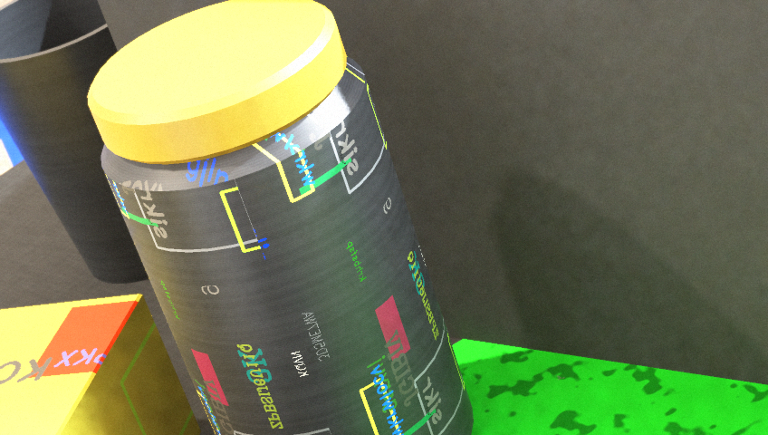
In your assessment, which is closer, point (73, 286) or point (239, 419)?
point (239, 419)

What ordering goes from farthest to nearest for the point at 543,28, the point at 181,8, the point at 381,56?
the point at 181,8 > the point at 381,56 > the point at 543,28

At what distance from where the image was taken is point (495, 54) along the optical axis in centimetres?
47.9

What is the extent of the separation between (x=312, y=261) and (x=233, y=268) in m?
0.021

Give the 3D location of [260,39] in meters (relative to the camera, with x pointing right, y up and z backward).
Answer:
(-0.033, 0.047, -0.447)

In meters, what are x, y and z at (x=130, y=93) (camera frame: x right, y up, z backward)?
(-0.066, 0.032, -0.441)

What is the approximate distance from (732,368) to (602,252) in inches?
2.00

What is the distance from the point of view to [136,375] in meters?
0.518

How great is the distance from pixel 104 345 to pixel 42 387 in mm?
23

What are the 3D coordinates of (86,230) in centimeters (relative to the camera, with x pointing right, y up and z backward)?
(-11.3, -0.5, -64.3)

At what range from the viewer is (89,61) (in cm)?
60.0

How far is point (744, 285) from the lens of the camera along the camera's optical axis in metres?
0.476

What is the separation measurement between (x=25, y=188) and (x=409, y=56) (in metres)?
0.311

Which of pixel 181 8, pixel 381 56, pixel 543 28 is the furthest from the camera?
pixel 181 8

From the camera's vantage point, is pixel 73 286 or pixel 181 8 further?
pixel 73 286

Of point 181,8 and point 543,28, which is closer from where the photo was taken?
point 543,28

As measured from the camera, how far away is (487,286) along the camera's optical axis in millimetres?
537

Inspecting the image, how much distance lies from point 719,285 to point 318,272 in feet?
0.390

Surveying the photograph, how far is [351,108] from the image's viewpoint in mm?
442

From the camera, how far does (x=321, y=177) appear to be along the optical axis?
43.6 cm

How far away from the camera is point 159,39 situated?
468mm

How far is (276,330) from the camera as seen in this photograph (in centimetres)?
45.0

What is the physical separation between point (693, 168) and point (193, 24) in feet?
0.471
